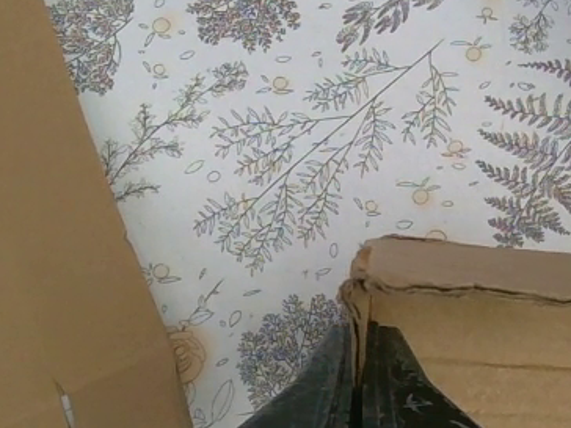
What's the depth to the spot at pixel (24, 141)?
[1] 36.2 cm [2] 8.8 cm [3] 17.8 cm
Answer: 1
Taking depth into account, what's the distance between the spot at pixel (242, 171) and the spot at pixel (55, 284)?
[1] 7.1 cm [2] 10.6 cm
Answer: 2
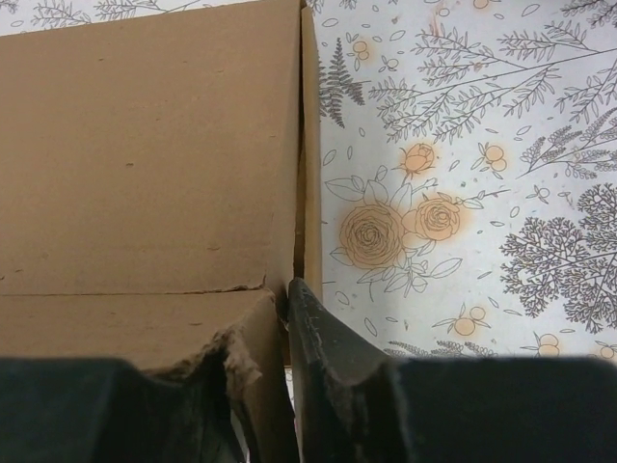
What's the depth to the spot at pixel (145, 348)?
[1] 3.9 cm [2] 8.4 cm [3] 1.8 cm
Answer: 2
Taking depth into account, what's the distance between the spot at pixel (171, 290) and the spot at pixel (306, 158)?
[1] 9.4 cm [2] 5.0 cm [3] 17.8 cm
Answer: 1
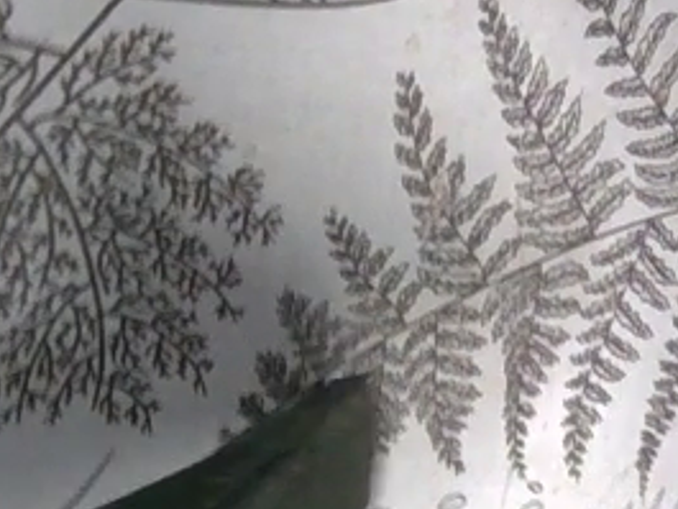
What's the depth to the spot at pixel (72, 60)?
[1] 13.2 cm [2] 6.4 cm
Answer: 1
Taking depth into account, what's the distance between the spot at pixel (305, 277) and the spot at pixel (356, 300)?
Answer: 0.9 cm
